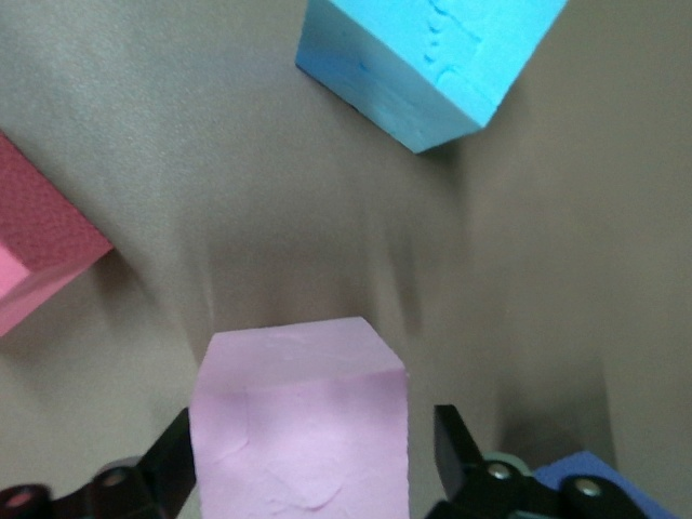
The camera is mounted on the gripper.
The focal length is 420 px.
[request] Does a band rising from the image's bottom edge touch the light blue cube @ 426,67 before it touches the pink block @ 298,418?
[reply] no
[request] If you crop this photo from the bottom edge upward, is the pink block @ 298,418 the last of the two to be cut away, compared with the light blue cube @ 426,67?
[reply] no
[request] If you cut the photo vertically between the light blue cube @ 426,67 and the pink block @ 298,418, would the pink block @ 298,418 be on the right-hand piece?
[reply] no
[request] If the wrist camera were aimed at the pink block @ 298,418, which way should it pan to aim at the light blue cube @ 426,67, left or right?
[reply] right
